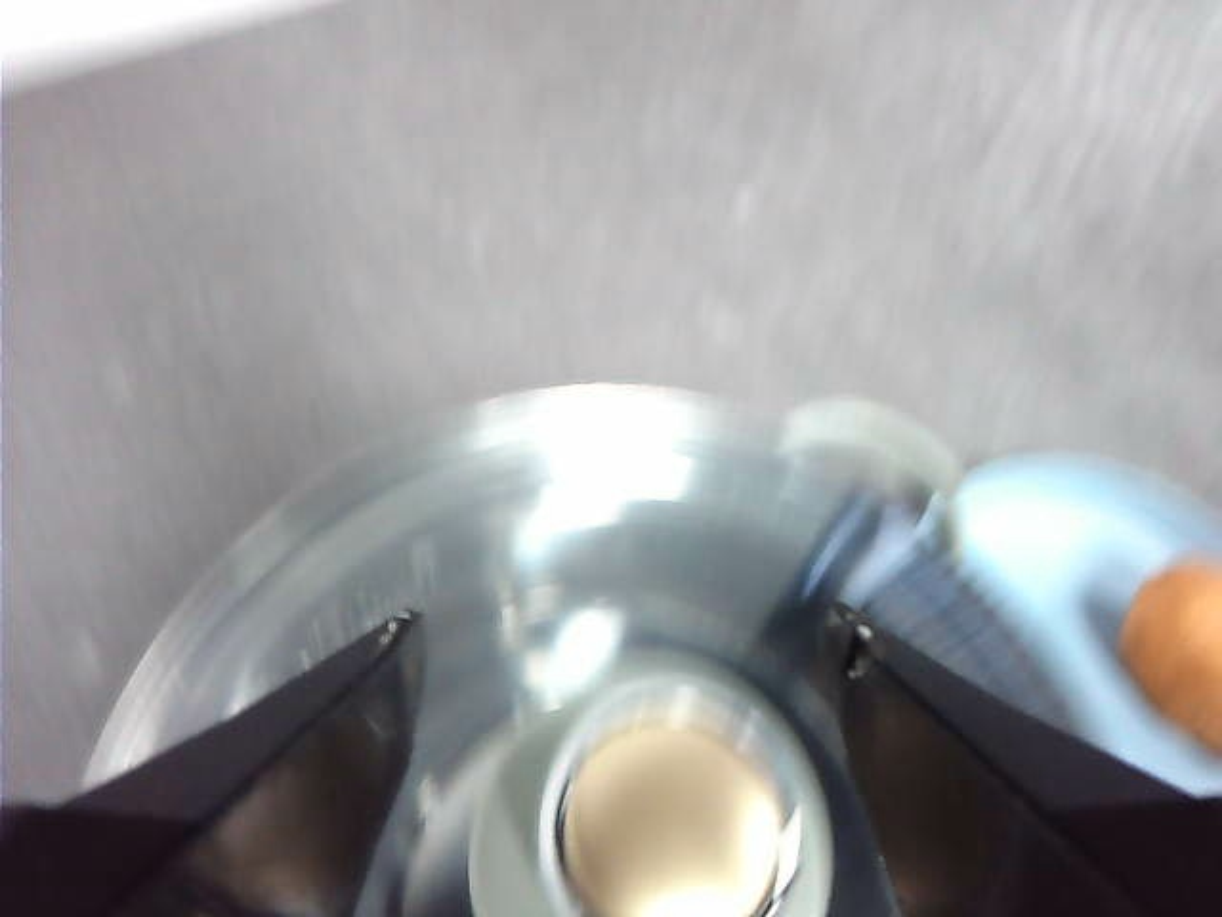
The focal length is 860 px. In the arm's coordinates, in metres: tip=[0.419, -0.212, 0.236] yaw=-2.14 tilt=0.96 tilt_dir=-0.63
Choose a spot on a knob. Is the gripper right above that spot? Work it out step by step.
Knob: pixel (674, 814)
Spot straight below the gripper: (607, 716)
Gap right in the picture ≈ 0.012 m
Gap up in the picture ≈ -0.017 m
Picture right, in the arm's axes = (cos(yaw), sin(yaw)) = (cos(-2.14), sin(-2.14)) = (-0.539, -0.842)
Picture up, in the arm's axes = (-sin(yaw), cos(yaw)) = (0.842, -0.539)
Move = gap right · picture right + gap up · picture up = 0.012 · (-0.539, -0.842) + (-0.017) · (0.842, -0.539) = (-0.021, -0.001) m
Goal = tip + move = (0.419, -0.212) + (-0.021, -0.001) = (0.398, -0.213) m
Length of the move = √((-0.021)² + (-0.001)²) = 0.021 m
Lined up (within 0.02 m)? 0.021 ≥ 0.02, so no
